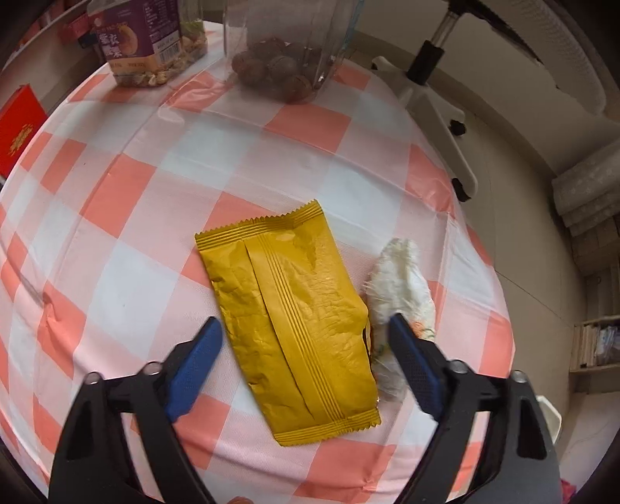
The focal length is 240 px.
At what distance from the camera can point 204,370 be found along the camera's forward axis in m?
0.086

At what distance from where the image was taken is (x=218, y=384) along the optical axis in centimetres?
11.0

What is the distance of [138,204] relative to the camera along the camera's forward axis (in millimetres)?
128

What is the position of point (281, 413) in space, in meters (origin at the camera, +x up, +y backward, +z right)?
(-0.080, -0.103, -0.012)

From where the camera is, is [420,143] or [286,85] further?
[420,143]

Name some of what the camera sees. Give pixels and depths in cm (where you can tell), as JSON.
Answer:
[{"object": "red-and-white checked tablecloth", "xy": [127, 208], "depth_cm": 12.6}, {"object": "purple label", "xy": [152, 42]}, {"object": "crumpled white wrapper", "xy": [398, 287], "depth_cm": 11.4}, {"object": "red box", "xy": [17, 131]}, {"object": "yellow snack wrapper", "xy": [295, 306], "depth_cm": 11.3}]

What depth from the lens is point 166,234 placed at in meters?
0.127

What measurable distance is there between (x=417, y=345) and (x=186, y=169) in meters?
0.167

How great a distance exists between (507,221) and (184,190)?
2.761 feet

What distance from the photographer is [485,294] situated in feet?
0.494

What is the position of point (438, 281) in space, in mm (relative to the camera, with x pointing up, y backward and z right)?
(-16, -141, 88)

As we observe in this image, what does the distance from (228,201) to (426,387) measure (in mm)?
139

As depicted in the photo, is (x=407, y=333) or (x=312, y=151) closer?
(x=407, y=333)

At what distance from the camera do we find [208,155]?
0.144m

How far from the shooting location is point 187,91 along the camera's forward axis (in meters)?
0.158

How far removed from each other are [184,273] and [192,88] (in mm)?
170

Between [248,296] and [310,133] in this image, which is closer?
[248,296]

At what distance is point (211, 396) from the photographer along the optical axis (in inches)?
4.23
